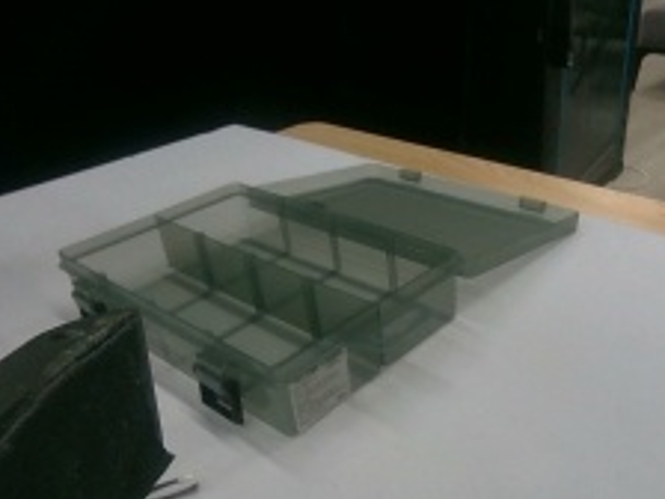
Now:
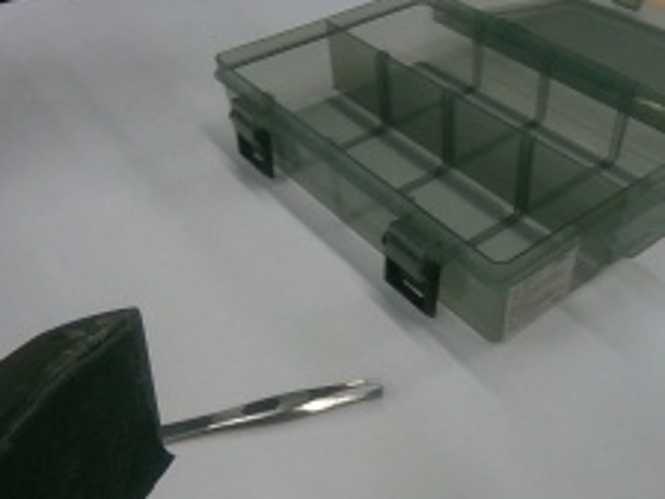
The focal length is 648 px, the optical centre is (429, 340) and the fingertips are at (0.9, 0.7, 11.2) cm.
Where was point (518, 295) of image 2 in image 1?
[299, 393]
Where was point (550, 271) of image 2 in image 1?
[326, 372]
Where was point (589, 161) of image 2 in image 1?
[373, 294]
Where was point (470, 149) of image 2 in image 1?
[278, 298]
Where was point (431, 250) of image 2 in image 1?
[229, 370]
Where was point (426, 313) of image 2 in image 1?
[236, 422]
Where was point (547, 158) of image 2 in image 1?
[326, 294]
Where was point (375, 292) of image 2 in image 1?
[196, 414]
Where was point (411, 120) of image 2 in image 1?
[234, 283]
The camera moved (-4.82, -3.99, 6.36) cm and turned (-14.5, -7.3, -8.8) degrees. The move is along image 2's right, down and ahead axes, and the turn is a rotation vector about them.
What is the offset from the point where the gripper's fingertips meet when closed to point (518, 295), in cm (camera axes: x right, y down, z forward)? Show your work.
In image 1: (299, 393)
Lens distortion: small
Corrected for the turn = (299, 393) rotated by (14.5, 7.3, 8.8) degrees = (388, 214)
Disparity in x = 388 - 518 = -130 px
Pixels from centre = 388 - 429 = -41 px
Depth = (focal length · move right - pixels from centre · move ahead) / disparity = (648 · (-4.82) - (-41) · 6.36) / (-130) = (-3123.36 - (-260.76)) / (-130) = -2862.6 / (-130) = 22.0 cm
Right of the camera = (x - centre x) · depth / focal length = (518 - 429) · 22.0 / 648 = 3.0 cm
Down from the camera = (y - centre y) · depth / focal length = (295 - 340) · 22.0 / 648 = -1.5 cm
From the fingertips = (right, down, depth) - fingertips = (3.0, -1.5, 22.0) - (0.9, 0.7, 11.2) = (2.1, -2.2, 10.8) cm
Between the fingers? no
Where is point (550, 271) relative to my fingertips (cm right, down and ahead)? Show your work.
In image 1: (326, 372)
Lens distortion: small
Corrected for the turn = (326, 372) rotated by (14.5, 7.3, 8.8) degrees = (417, 197)
Disparity in x = 417 - 550 = -133 px
Pixels from centre = 417 - 429 = -12 px
Depth = (focal length · move right - pixels from centre · move ahead) / disparity = (648 · (-4.82) - (-12) · 6.36) / (-133) = (-3123.36 - (-76.32)) / (-133) = -3047.04 / (-133) = 22.9 cm
Right of the camera = (x - centre x) · depth / focal length = (550 - 429) · 22.9 / 648 = 4.3 cm
Down from the camera = (y - centre y) · depth / focal length = (271 - 340) · 22.9 / 648 = -2.4 cm
From the fingertips = (right, down, depth) - fingertips = (4.3, -2.4, 22.9) - (0.9, 0.7, 11.2) = (3.4, -3.1, 11.7) cm
Between the fingers? no
